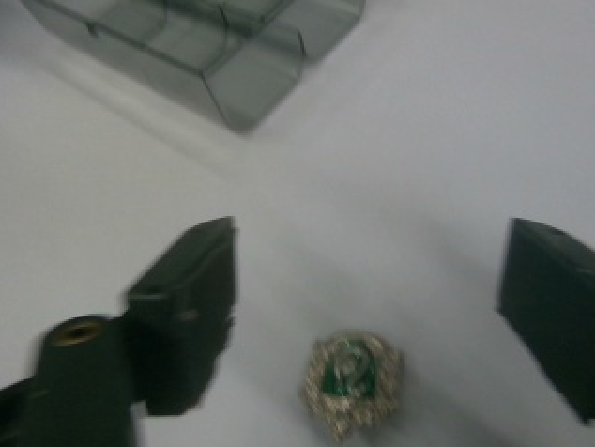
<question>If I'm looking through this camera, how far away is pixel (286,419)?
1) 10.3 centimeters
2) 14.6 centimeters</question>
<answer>2</answer>
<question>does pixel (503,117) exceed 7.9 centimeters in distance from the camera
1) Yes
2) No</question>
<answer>1</answer>
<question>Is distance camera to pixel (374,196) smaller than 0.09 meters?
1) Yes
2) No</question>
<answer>2</answer>
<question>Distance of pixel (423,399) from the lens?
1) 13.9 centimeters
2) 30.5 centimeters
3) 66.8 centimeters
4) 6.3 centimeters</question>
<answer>1</answer>
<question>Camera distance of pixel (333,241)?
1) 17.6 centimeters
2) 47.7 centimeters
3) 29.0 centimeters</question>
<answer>1</answer>
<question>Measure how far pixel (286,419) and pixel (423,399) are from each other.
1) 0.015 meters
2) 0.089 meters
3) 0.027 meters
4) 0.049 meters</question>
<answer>4</answer>
